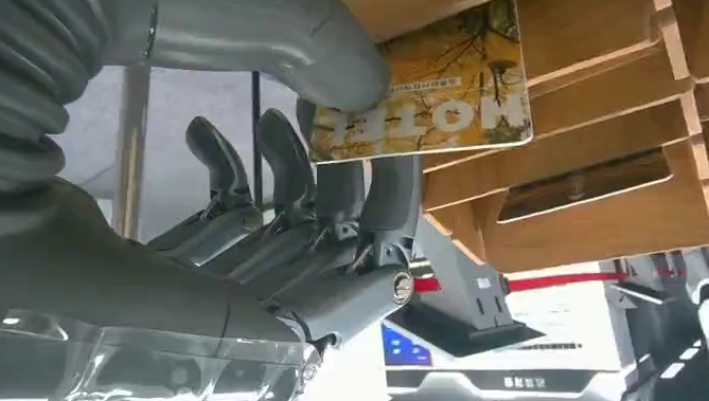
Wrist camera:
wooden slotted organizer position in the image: [605, 48]
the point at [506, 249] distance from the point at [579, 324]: 7339 millimeters
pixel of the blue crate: blue crate not found
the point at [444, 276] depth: 1319 millimeters
